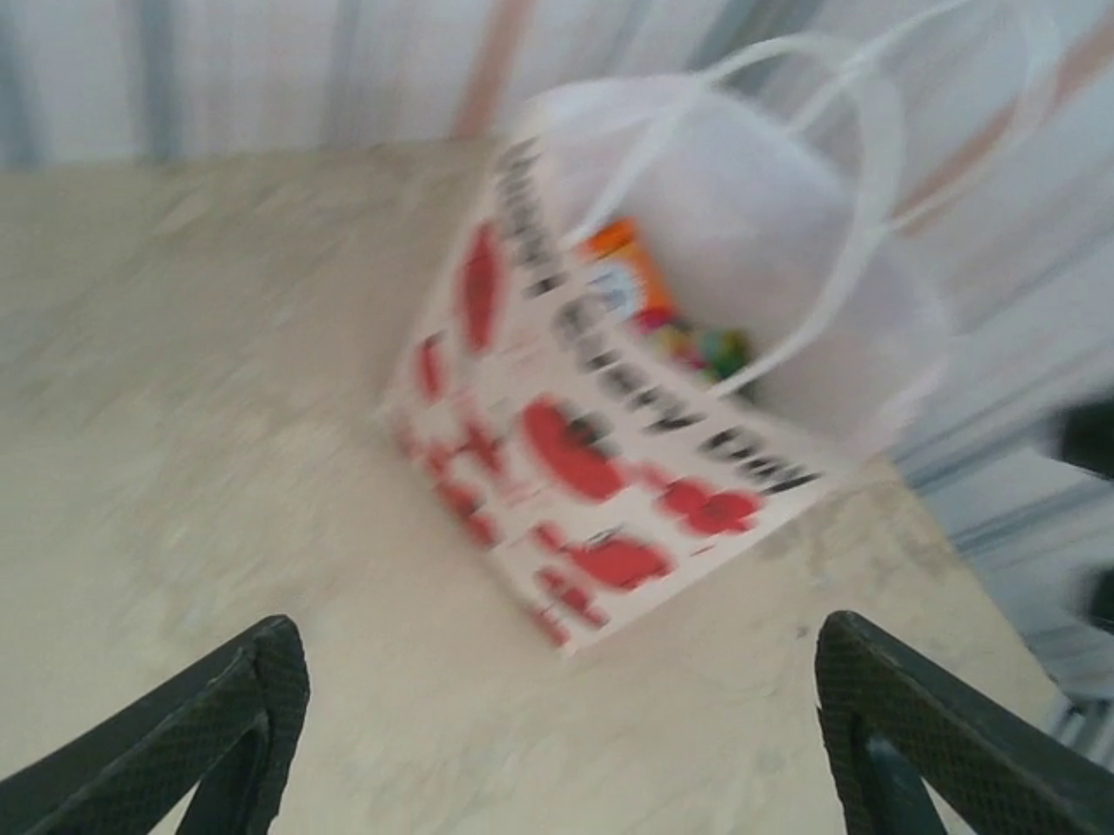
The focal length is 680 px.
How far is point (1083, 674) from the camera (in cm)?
64.0
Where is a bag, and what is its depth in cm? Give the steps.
Position in the image: (610, 477)
Edges: (531, 104), (813, 504)
Span in the image = √((813 - 531)² + (504 - 104)²) = 489 px
Actual span ≈ 18.8 cm
Depth = focal length · actual span / span in the image = 680 · 18.8 / 489 = 26.1 cm
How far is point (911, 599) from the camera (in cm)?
58.2
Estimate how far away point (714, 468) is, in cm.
25.3
